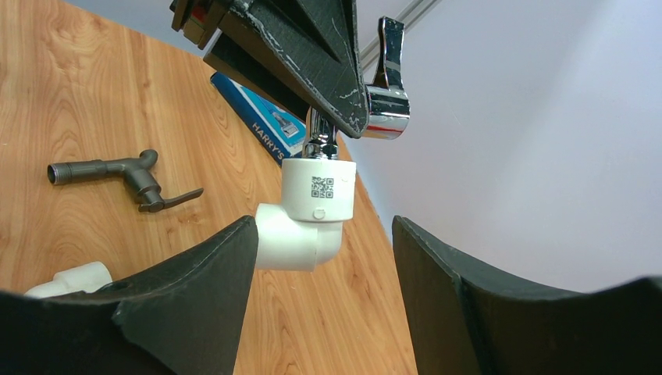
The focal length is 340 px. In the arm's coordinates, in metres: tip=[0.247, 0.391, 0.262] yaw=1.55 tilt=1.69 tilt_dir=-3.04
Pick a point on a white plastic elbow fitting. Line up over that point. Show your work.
White plastic elbow fitting: at (300, 224)
Where the gripper would land: (300, 236)
Offset right in the picture ~ -0.002 m
Offset up in the picture ~ 0.005 m
Picture right, in the arm's axes = (cos(yaw), sin(yaw)) = (cos(1.55), sin(1.55)) = (0.021, 1.000)
Picture up, in the arm's axes = (-sin(yaw), cos(yaw)) = (-1.000, 0.021)
Move = offset right * picture right + offset up * picture up = -0.002 * (0.021, 1.000) + 0.005 * (-1.000, 0.021) = (-0.005, -0.002) m
Goal = tip + move = (0.247, 0.391) + (-0.005, -0.002) = (0.242, 0.389) m
Length of the move = sqrt((-0.005)**2 + (-0.002)**2) = 0.005 m
Lined up already (within 0.02 m)? 0.005 < 0.02, so yes
